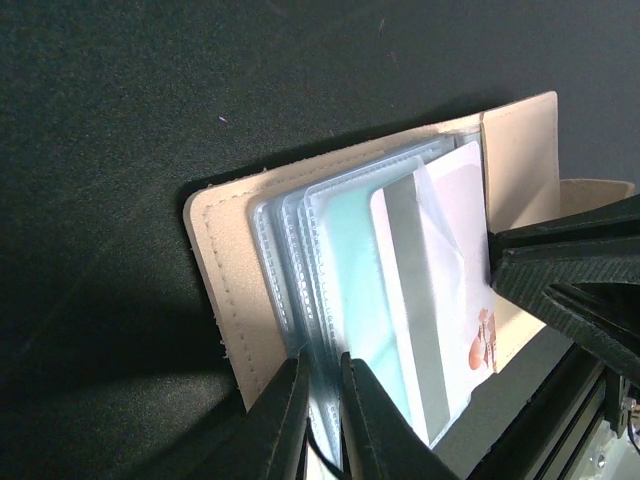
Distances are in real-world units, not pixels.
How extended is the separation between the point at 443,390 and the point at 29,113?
0.418 feet

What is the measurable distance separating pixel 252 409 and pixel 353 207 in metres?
0.047

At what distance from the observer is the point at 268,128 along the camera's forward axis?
3.50 inches

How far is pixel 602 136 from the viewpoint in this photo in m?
0.238

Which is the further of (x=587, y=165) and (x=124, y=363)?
(x=587, y=165)

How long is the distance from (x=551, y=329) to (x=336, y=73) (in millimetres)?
194

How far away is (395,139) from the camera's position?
0.113m

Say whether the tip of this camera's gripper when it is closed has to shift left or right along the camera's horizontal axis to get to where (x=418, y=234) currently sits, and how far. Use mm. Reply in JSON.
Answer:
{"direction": "right", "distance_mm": 26}

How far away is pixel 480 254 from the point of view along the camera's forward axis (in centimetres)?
13.4

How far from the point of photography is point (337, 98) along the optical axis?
0.331 feet

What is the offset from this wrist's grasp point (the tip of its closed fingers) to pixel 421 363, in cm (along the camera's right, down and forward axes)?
(2.9, 0.2, 1.9)

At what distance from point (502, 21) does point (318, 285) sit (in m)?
0.133

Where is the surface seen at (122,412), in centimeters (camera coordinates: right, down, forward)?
(-3.8, 3.3, 7.5)

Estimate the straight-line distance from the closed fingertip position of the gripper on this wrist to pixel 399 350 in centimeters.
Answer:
2.4

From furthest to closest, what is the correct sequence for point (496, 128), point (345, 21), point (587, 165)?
point (587, 165)
point (496, 128)
point (345, 21)

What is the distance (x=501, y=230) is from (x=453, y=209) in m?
0.036

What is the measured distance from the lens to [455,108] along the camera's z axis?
0.135m

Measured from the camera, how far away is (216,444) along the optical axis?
8.8 cm

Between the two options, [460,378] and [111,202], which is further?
[460,378]

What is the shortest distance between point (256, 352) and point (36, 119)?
6.0cm

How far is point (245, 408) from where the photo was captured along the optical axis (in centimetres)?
9.0

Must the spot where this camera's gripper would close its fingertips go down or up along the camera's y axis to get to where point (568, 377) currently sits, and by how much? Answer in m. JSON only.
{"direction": "down", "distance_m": 0.059}

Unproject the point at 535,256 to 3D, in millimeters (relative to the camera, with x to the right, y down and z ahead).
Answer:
(69, 4, 125)

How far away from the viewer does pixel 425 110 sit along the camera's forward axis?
0.125 metres

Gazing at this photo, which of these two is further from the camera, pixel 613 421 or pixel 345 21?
pixel 613 421

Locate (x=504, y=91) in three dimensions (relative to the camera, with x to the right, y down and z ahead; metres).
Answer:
(0.073, -0.061, 0.155)

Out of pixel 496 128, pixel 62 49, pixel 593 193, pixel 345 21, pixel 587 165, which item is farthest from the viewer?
pixel 587 165
